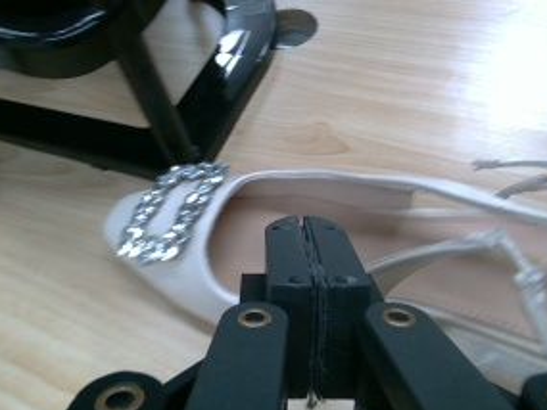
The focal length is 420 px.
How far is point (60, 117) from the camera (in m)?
0.280
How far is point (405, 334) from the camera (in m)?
0.068
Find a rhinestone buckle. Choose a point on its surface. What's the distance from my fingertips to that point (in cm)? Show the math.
Where the fingertips would meet: at (300, 254), depth ≈ 11.2 cm
Rhinestone buckle: at (148, 248), depth ≈ 17.8 cm
Forward = object depth - fingertip depth = 17.8 - 11.2 = 6.6 cm
Right of the fingertips ≈ -5.9 cm
Down from the fingertips ≈ 0.1 cm
Total distance = √(forward² + right² + down²) = √(6.6² + (-5.9)² + 0.1²) = 8.9 cm
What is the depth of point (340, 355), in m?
0.079
